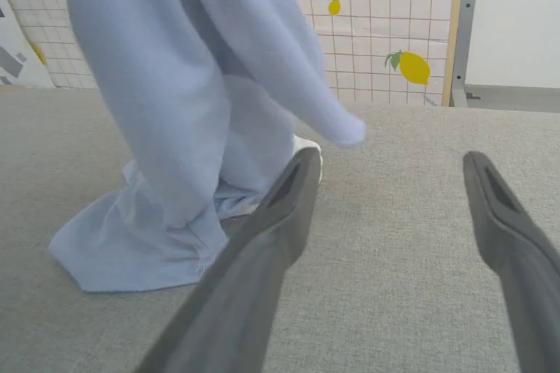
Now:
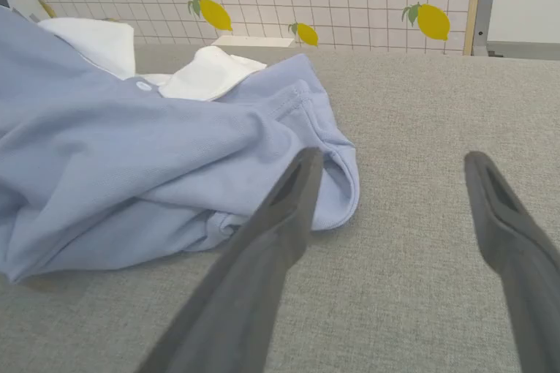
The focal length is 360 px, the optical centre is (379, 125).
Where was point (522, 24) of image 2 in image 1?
[496, 69]
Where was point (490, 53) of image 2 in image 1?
[467, 95]
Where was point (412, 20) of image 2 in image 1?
[395, 66]
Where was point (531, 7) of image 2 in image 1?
[505, 54]
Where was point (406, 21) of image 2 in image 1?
[388, 67]
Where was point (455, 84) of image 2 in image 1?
[435, 135]
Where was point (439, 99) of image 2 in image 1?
[421, 150]
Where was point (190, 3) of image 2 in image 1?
hidden
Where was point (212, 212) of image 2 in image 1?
hidden
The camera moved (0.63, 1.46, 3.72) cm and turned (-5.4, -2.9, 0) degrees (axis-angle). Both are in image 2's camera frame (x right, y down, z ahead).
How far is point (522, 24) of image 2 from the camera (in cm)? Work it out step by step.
Match in image 1: (496, 69)
Lens distortion: small
Without the rotation = (496, 69) rotated by (5.4, 2.9, 0) degrees = (519, 32)
Shift in y = 32 − 24 = 8 px, too small to triangulate
Estimated depth ≈ 102.1 cm
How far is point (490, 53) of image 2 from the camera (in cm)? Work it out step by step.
Match in image 1: (467, 95)
Lens distortion: small
Without the rotation = (467, 95) rotated by (5.4, 2.9, 0) degrees = (488, 60)
Shift in y = 60 − 53 = 7 px, too small to triangulate
Estimated depth ≈ 109.1 cm
